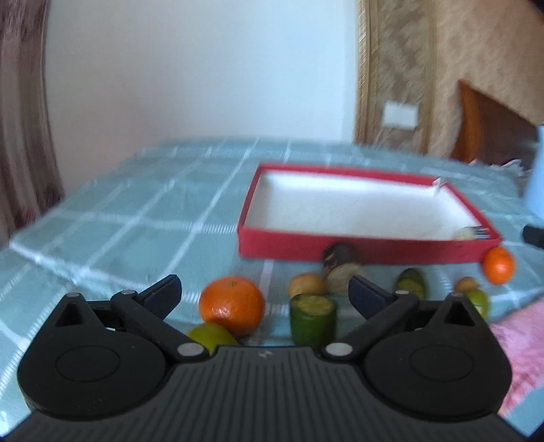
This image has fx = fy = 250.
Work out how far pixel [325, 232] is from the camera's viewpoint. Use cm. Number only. 28
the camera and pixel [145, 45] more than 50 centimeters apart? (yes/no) Yes
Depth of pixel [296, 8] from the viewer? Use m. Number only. 0.70
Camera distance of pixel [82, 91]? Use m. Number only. 0.69
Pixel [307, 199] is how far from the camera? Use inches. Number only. 14
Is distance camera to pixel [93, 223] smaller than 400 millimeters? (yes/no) Yes
